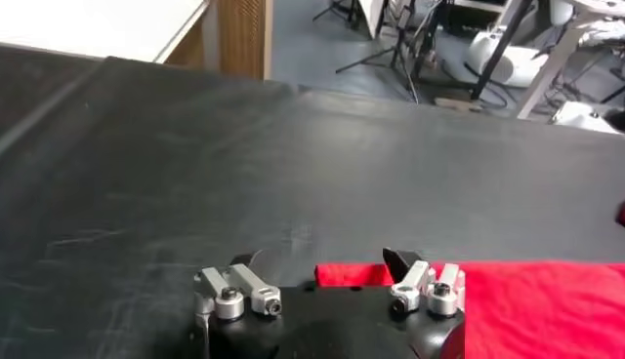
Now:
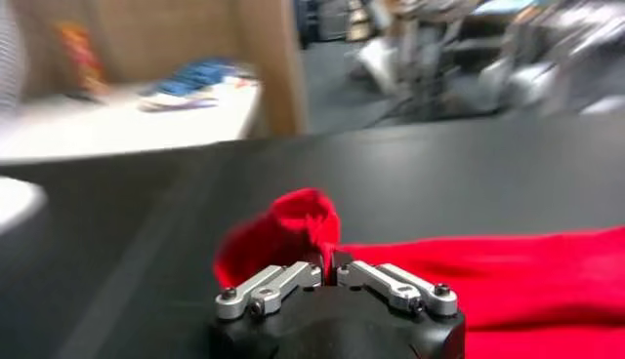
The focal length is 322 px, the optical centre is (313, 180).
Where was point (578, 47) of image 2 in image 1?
[583, 37]
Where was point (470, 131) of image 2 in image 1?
[500, 133]
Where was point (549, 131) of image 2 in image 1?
[601, 158]
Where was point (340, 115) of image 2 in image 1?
[314, 48]
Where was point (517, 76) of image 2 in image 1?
[506, 52]
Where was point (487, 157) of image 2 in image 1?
[527, 187]
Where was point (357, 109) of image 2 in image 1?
[334, 46]
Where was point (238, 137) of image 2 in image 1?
[162, 57]
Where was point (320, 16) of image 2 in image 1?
out of view
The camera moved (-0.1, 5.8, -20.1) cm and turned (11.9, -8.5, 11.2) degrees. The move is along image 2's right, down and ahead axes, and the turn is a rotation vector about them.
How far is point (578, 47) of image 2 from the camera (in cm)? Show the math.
Match in image 1: (583, 37)
Lens distortion: small
Corrected for the turn = (583, 37) rotated by (-11.9, 8.5, -11.2) degrees = (615, 42)
Disparity in x = 615 − 578 = 37 px
Pixels from centre = 615 − 313 = 302 px
Depth = (focal length × move right − pixels from centre × move ahead) ÷ disparity = (322 × (-0.1) − 302 × (-20.1)) ÷ 37 = (-32.2 − (-6070.2)) ÷ 37 = 6038 ÷ 37 = 163.2 cm
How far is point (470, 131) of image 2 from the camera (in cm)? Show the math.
Match in image 1: (500, 133)
Lens distortion: small
Corrected for the turn = (500, 133) rotated by (-11.9, 8.5, -11.2) degrees = (557, 155)
Disparity in x = 557 − 470 = 87 px
Pixels from centre = 557 − 313 = 244 px
Depth = (focal length × move right − pixels from centre × move ahead) ÷ disparity = (322 × (-0.1) − 244 × (-20.1)) ÷ 87 = (-32.2 − (-4904.4)) ÷ 87 = 4872.2 ÷ 87 = 56.0 cm
